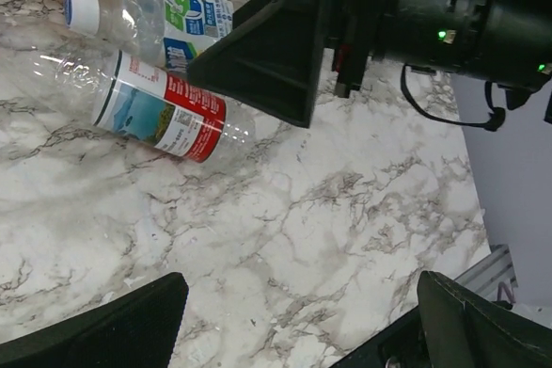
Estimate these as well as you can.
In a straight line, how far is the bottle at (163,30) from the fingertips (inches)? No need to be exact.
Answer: 11 in.
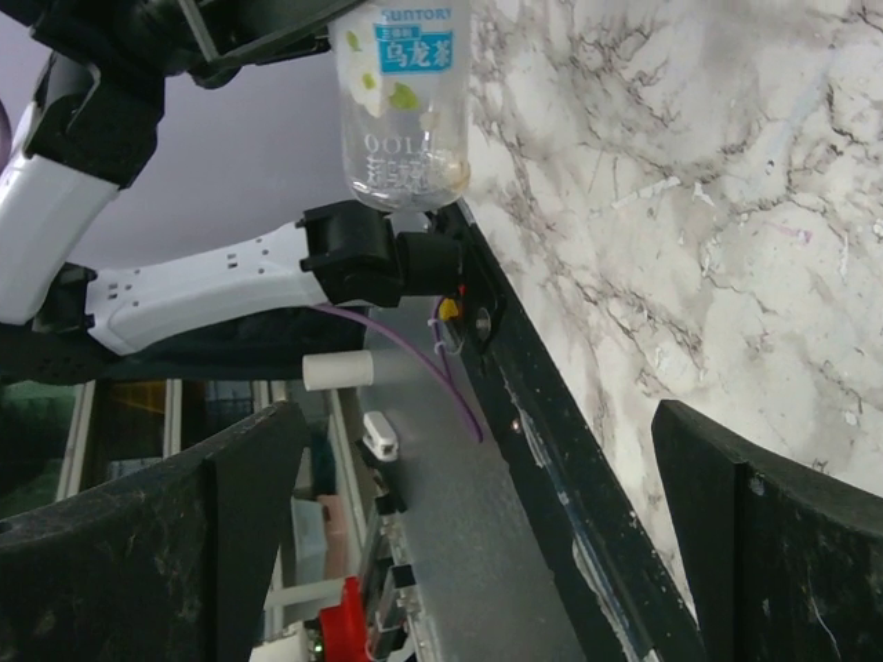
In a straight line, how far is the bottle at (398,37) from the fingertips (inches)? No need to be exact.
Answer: 7 in.
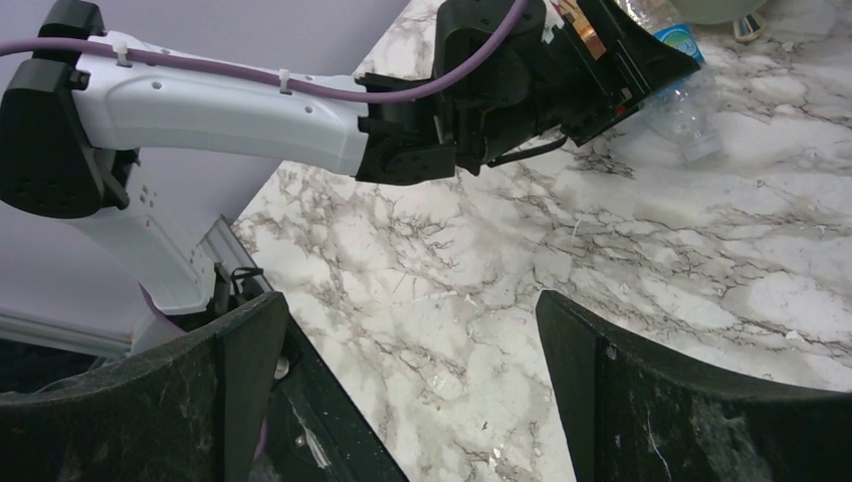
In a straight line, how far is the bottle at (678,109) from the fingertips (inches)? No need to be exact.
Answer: 17 in.
